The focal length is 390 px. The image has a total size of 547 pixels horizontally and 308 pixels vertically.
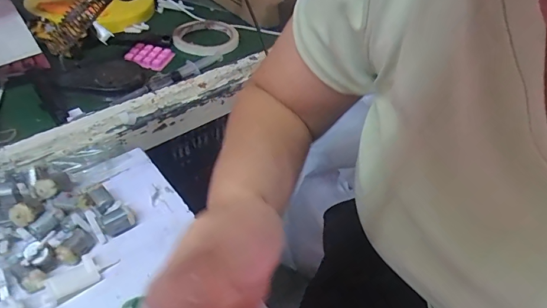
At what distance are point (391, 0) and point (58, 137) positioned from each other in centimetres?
36.2

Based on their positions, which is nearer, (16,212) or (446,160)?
(446,160)

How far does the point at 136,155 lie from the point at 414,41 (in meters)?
0.315

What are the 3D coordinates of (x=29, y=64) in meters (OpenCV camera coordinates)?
(-0.306, -0.113, 0.492)

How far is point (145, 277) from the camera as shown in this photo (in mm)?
331

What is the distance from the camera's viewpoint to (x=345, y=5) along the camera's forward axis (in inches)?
10.25

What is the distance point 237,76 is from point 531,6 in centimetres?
38.7

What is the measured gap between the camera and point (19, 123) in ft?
1.444

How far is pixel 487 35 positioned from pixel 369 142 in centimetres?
12.0

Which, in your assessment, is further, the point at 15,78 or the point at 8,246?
the point at 15,78

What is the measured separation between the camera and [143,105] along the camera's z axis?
0.468 metres

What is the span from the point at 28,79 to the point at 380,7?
1.477ft

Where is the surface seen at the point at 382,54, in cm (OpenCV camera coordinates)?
(7.3, -6.7, 26.0)

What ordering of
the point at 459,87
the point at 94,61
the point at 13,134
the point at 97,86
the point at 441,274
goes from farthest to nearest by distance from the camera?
1. the point at 94,61
2. the point at 97,86
3. the point at 13,134
4. the point at 441,274
5. the point at 459,87

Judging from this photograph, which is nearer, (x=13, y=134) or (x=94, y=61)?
(x=13, y=134)

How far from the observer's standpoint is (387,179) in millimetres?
271

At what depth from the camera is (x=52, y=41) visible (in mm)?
544

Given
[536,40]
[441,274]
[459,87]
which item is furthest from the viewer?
[441,274]

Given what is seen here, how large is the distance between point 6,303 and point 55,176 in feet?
0.395

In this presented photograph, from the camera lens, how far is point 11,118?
447 millimetres

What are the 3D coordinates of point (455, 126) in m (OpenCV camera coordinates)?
(0.103, -0.016, 0.221)

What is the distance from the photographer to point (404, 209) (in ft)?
0.853

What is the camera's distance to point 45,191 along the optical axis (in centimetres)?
35.6
